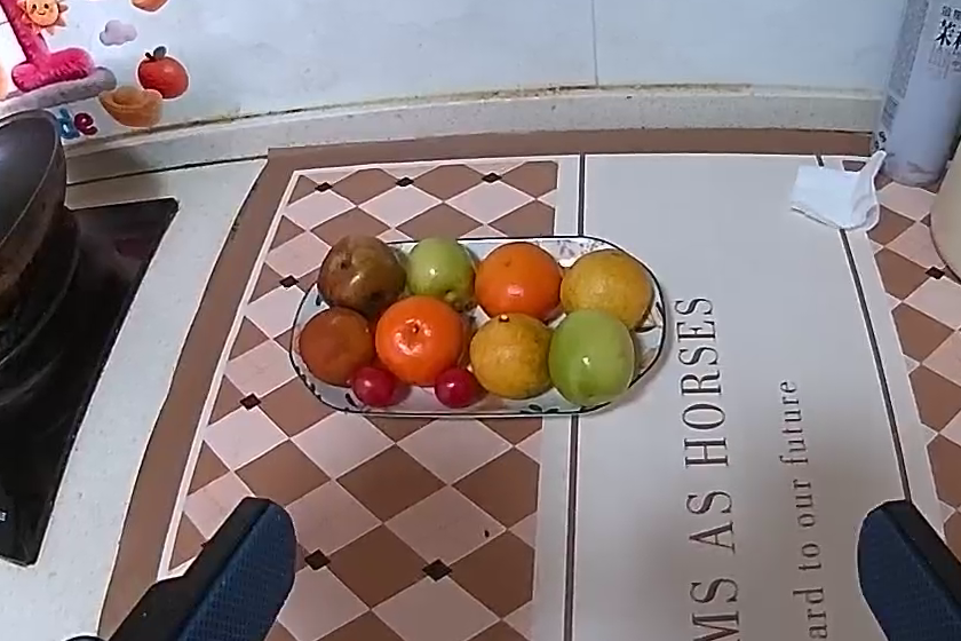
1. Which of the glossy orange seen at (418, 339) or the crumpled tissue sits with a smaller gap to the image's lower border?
the glossy orange
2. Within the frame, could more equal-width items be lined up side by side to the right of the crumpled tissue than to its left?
no
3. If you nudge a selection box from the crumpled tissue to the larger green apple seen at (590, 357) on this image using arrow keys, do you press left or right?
left
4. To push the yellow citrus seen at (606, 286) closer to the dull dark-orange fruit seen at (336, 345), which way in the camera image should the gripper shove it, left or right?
left
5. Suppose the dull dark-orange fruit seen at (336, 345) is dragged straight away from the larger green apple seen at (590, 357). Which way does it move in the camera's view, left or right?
left
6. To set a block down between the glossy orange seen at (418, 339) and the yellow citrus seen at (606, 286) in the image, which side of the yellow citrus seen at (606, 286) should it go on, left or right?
left
